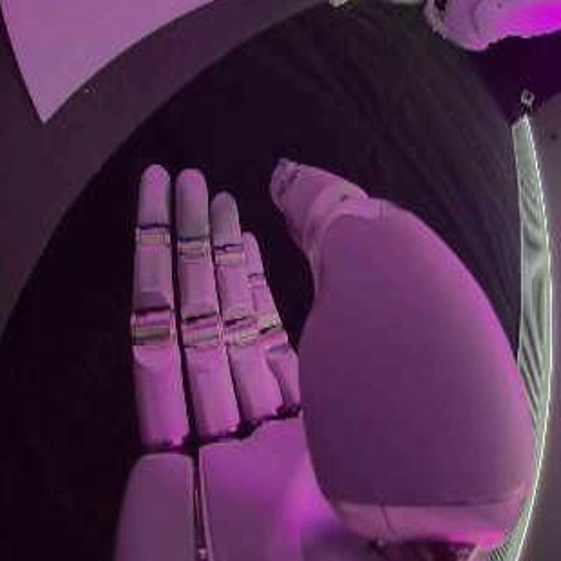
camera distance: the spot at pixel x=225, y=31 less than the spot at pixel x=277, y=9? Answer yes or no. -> yes
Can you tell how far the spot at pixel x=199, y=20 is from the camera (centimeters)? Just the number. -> 20.6
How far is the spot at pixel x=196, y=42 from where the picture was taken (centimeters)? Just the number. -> 22.9
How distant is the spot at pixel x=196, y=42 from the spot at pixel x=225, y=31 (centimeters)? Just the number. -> 5.3
